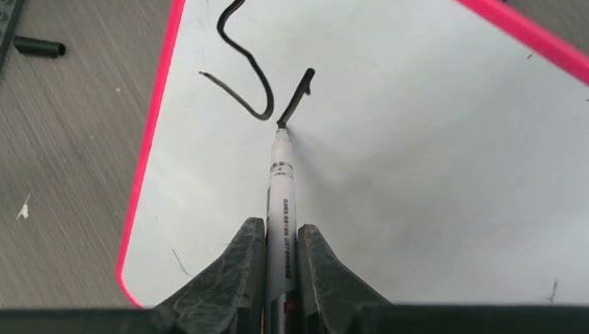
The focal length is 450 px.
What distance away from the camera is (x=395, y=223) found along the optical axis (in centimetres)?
17.8

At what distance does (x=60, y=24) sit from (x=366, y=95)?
1.134 feet

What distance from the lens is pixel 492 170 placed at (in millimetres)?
149

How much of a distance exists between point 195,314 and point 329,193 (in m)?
0.118

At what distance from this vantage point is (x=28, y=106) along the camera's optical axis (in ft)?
1.269

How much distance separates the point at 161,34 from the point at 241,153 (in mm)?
234

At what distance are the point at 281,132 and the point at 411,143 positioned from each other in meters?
0.051

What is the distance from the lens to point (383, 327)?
0.034 m

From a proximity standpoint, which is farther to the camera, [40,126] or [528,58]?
[40,126]

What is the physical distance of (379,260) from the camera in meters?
0.192

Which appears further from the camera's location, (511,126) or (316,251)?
(511,126)

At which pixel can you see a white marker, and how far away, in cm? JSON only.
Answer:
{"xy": [280, 205], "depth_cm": 14.7}

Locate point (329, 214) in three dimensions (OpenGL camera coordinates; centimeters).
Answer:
(1.5, -2.0, -19.4)

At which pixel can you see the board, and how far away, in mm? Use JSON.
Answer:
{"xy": [439, 131], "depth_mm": 151}

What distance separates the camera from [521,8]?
379 mm

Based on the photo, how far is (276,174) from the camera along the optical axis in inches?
6.29

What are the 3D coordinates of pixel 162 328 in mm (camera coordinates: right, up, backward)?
(-11, -14, -38)

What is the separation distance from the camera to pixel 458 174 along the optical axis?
0.510 feet

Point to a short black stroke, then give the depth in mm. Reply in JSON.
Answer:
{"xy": [297, 94], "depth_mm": 174}
